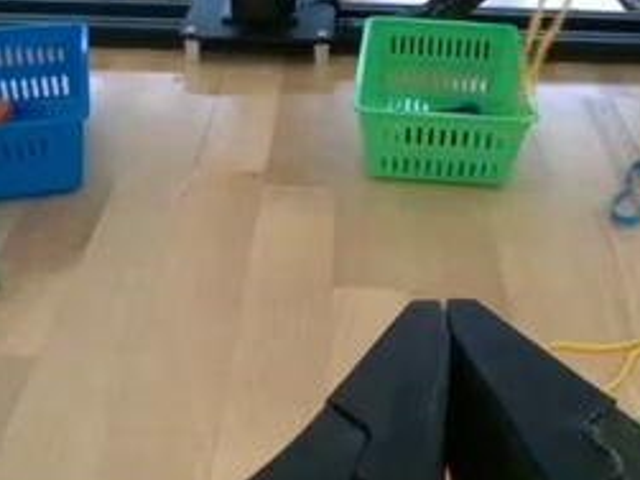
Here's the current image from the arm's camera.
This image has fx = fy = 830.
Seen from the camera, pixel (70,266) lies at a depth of 19 in.
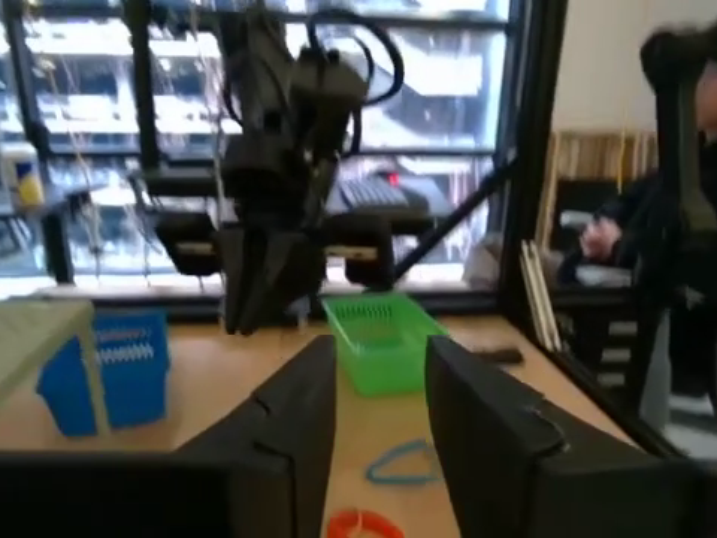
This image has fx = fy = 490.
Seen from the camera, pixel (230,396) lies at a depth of 20 in.
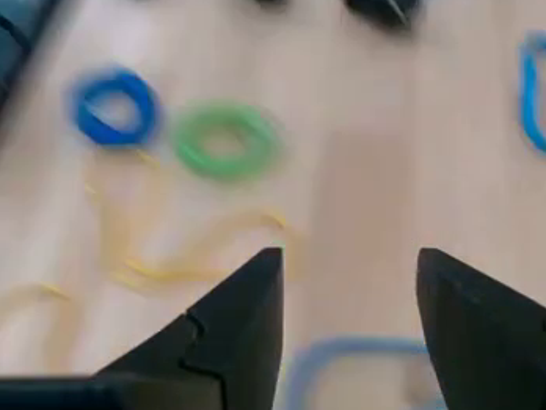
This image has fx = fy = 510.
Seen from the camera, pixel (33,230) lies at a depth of 10 in.
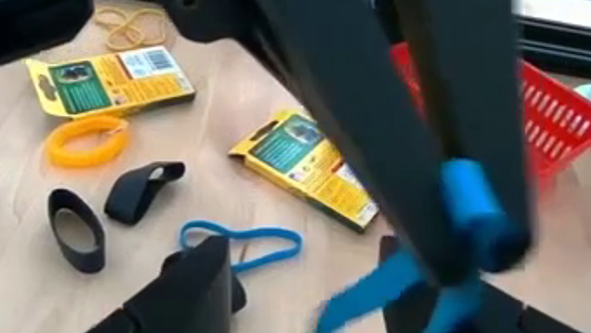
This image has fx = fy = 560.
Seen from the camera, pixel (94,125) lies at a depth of 15 in.
